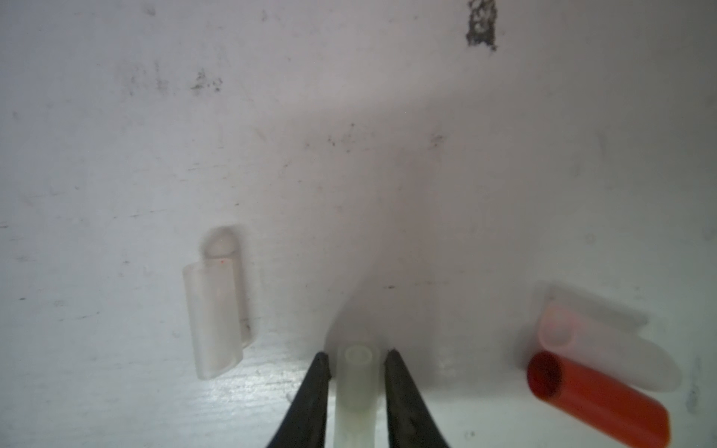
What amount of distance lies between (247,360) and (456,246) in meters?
0.09

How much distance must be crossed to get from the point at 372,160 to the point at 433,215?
0.03 m

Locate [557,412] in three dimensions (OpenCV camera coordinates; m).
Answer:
(0.076, 0.069, 0.096)

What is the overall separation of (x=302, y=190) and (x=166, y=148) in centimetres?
5.1

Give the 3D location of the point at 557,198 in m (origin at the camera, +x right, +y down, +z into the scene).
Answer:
(0.070, -0.007, 0.089)

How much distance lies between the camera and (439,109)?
0.287 feet

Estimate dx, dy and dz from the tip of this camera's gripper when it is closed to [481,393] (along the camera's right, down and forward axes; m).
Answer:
(0.049, 0.012, 0.002)

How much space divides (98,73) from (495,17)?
13.9 cm

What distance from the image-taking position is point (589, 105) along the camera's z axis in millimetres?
86

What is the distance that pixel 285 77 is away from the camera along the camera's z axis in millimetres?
88

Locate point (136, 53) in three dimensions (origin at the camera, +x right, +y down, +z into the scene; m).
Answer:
(-0.077, -0.055, 0.088)

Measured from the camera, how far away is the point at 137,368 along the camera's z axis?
9.8cm

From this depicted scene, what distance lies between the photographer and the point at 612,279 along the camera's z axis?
0.296 feet

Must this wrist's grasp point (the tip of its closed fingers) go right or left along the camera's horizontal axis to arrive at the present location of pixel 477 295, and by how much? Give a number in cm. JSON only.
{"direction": "right", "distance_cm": 4.5}

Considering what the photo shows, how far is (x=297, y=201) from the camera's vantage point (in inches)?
3.59

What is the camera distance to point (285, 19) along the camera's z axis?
0.282 feet

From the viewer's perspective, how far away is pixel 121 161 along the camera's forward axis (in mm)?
91

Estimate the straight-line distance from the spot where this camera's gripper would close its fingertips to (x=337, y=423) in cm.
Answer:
2.4

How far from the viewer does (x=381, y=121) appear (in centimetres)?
8.8

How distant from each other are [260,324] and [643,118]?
152 millimetres

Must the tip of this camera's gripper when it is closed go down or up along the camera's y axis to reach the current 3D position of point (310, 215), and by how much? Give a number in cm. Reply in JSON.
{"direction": "up", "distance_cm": 5.2}

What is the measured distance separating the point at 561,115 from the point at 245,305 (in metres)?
0.13
